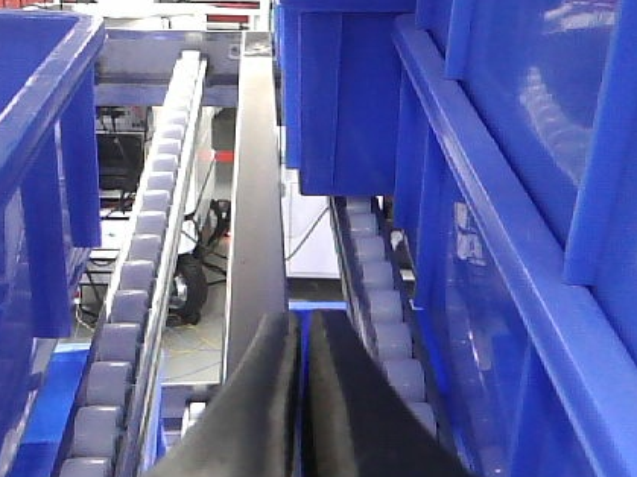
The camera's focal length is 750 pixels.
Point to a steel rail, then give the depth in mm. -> <256, 234>, 552 millimetres
